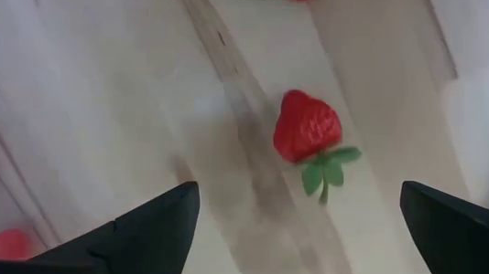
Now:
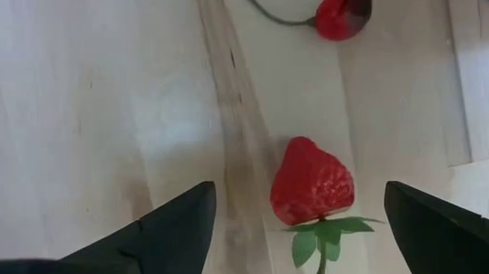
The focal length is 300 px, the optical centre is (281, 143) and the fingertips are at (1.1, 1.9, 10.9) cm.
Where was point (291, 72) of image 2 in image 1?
[272, 37]
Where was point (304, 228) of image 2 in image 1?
[304, 160]
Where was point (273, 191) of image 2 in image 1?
[275, 139]
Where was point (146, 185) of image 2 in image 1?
[181, 157]
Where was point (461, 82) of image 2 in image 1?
[433, 7]
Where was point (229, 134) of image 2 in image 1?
[235, 102]
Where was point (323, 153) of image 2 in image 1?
[308, 98]
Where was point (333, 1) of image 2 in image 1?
out of view
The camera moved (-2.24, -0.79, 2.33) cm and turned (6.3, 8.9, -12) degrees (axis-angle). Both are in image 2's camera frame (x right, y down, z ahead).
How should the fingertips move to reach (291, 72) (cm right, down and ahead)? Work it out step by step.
Same point in image 1: (272, 37)
Lens distortion: small
With the camera's turn undone = (272, 37) rotated by (-6.3, -8.9, 12) degrees = (245, 67)
Parallax in x = 245 - 291 = -46 px
Pixels from centre = 245 - 281 = -36 px
Depth = (focal length * move right - pixels from centre * move ahead) / parallax = (300 * (-2.24) - (-36) * 2.33) / (-46) = (-672 - (-83.88)) / (-46) = -588.12 / (-46) = 12.8 cm
Right of the camera = (x - centre x) * depth / focal length = (291 - 281) * 12.8 / 300 = 0.4 cm
Down from the camera = (y - centre y) * depth / focal length = (72 - 143) * 12.8 / 300 = -3.0 cm
From the fingertips = (right, down, depth) - fingertips = (0.4, -3.0, 12.8) - (1.1, 1.9, 10.9) = (-0.7, -4.9, 1.9) cm
Between the fingers? no
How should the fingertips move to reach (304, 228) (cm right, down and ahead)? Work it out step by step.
Same point in image 1: (304, 160)
Lens distortion: small
With the camera's turn undone = (304, 160) rotated by (-6.3, -8.9, 12) degrees = (250, 193)
Parallax in x = 250 - 304 = -54 px
Pixels from centre = 250 - 281 = -31 px
Depth = (focal length * move right - pixels from centre * move ahead) / parallax = (300 * (-2.24) - (-31) * 2.33) / (-54) = (-672 - (-72.23)) / (-54) = -599.77 / (-54) = 11.1 cm
Right of the camera = (x - centre x) * depth / focal length = (304 - 281) * 11.1 / 300 = 0.9 cm
Down from the camera = (y - centre y) * depth / focal length = (228 - 143) * 11.1 / 300 = 3.1 cm
From the fingertips = (right, down, depth) - fingertips = (0.9, 3.1, 11.1) - (1.1, 1.9, 10.9) = (-0.2, 1.2, 0.2) cm
Between the fingers? maybe
